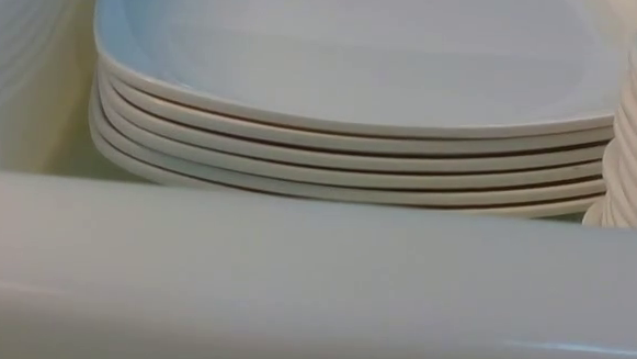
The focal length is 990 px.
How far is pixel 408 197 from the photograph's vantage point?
1.160 feet

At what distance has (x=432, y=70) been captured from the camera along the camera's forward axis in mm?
416

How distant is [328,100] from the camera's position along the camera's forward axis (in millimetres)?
389

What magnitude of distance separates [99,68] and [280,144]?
7.2 cm

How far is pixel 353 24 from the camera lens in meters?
0.448

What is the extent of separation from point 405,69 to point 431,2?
6.6 centimetres

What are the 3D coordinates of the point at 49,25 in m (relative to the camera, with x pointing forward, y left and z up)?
(0.403, 0.107, 0.061)

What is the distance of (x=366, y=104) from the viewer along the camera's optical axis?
38.7cm

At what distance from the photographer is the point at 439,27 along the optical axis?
1.475ft

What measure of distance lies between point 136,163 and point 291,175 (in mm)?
55

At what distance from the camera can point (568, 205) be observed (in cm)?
36.0

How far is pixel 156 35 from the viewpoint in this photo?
1.360 ft

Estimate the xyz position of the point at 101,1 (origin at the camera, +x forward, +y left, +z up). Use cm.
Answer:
(38.8, 8.3, 6.8)

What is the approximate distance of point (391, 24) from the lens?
1.475ft

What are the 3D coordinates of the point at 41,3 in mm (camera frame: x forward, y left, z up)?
(390, 107, 68)

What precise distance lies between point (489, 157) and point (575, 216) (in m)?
0.046

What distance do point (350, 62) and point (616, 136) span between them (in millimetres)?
147
